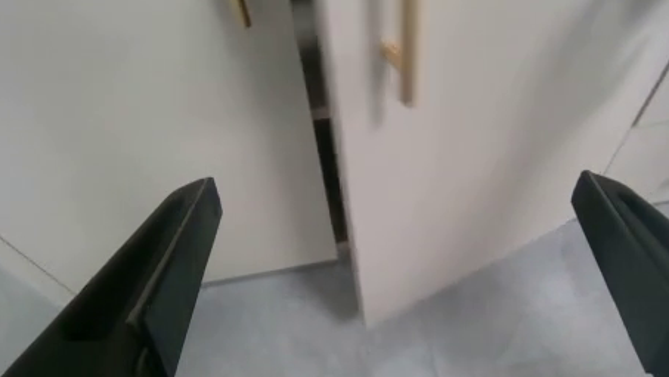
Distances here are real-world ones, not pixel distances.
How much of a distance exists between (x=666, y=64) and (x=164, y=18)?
0.539 meters

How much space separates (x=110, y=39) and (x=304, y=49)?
0.552ft

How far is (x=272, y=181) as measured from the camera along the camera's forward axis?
61.2 centimetres

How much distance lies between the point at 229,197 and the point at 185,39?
23.6 cm

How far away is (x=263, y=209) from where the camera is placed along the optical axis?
655 millimetres

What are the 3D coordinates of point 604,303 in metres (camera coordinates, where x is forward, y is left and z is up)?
(0.801, -0.472, -0.201)

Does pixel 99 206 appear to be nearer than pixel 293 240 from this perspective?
Yes

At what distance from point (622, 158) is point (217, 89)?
0.555m

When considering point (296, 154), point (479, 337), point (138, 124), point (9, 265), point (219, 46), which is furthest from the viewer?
point (479, 337)

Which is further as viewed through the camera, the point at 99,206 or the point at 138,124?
the point at 99,206

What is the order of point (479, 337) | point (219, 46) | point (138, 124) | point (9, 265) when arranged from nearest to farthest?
point (219, 46)
point (138, 124)
point (9, 265)
point (479, 337)

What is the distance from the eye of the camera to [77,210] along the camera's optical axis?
605 millimetres

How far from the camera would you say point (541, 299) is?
81.5 centimetres

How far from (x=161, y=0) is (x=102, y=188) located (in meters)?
0.265

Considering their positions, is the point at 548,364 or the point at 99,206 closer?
the point at 99,206

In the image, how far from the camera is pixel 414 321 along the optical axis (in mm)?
812

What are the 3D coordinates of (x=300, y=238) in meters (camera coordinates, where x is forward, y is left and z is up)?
(0.725, 0.050, -0.075)

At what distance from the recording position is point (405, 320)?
32.11 inches

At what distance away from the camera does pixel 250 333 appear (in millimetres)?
820

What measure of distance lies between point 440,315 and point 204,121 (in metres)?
0.521

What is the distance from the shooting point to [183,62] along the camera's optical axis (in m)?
0.458

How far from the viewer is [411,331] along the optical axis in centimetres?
80.2

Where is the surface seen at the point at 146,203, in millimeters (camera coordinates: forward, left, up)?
(611, 232, -19)
